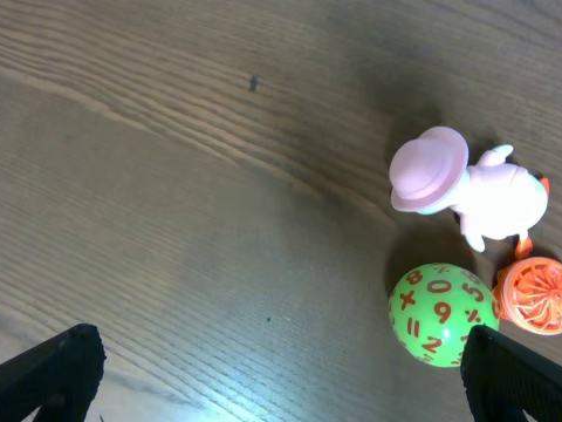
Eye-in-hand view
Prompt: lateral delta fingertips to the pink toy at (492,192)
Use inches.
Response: Estimate: 5.9in to the right.

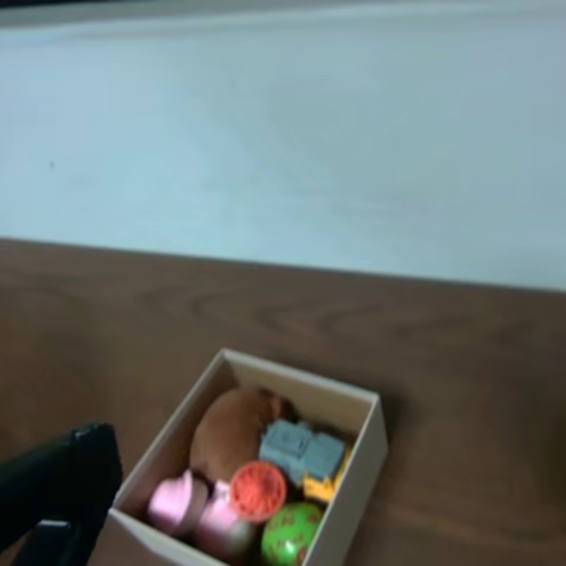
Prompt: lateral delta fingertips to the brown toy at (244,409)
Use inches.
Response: Estimate: 4.5in to the left.

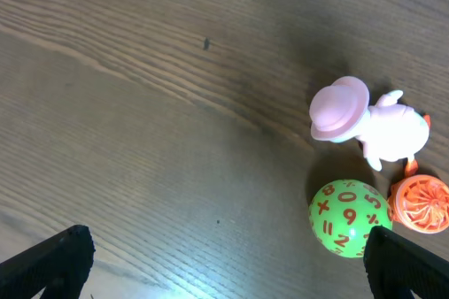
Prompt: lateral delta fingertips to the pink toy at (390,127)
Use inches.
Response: Estimate: 6.0in to the right.

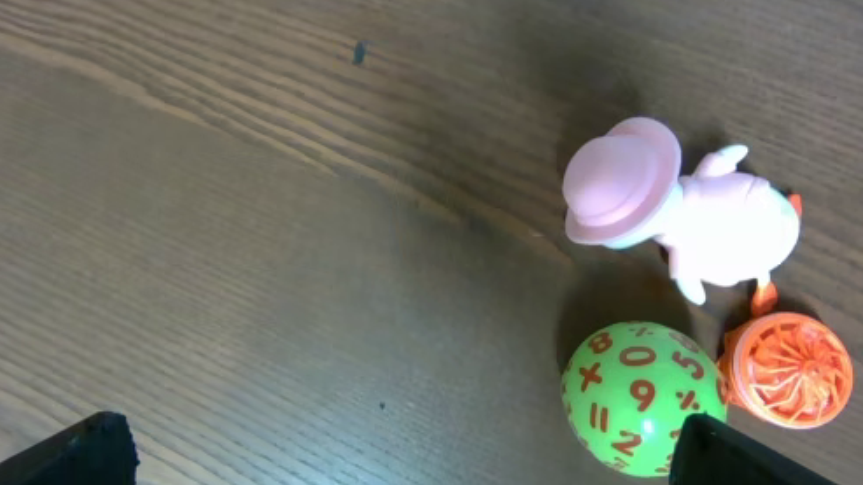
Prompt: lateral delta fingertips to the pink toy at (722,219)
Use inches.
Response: Estimate: 6.0in to the right.

